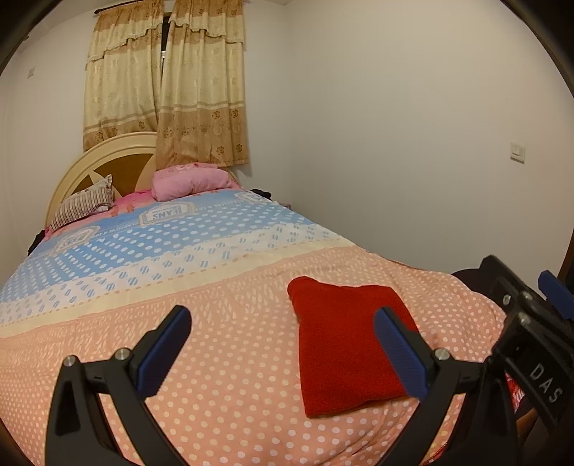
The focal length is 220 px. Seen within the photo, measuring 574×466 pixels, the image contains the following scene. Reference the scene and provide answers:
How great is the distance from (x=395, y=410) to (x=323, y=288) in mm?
265

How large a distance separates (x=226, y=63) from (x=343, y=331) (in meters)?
2.161

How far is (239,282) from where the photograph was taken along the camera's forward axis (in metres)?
0.517

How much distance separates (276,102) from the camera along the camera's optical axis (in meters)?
1.850

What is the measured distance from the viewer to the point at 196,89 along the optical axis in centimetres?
140.6

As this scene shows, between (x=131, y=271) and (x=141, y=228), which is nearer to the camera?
(x=131, y=271)

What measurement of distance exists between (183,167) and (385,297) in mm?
1680

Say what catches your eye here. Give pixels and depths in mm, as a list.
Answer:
- red knitted garment (344,344): 287 mm
- pink polka-dot bedspread (233,358): 316 mm

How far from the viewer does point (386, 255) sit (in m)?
1.463

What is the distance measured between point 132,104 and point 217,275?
1762mm

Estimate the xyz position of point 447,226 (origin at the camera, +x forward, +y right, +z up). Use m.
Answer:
(0.994, 0.979, 0.102)

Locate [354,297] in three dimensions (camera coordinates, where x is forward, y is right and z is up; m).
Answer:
(0.384, 0.141, -0.101)

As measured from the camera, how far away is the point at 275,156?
6.818 ft

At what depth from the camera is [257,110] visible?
1811mm

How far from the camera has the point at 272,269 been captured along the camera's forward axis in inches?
21.84

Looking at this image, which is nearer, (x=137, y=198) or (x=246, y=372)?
(x=246, y=372)

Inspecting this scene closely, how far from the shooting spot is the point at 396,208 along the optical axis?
4.239 ft

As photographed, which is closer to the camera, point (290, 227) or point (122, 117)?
point (290, 227)
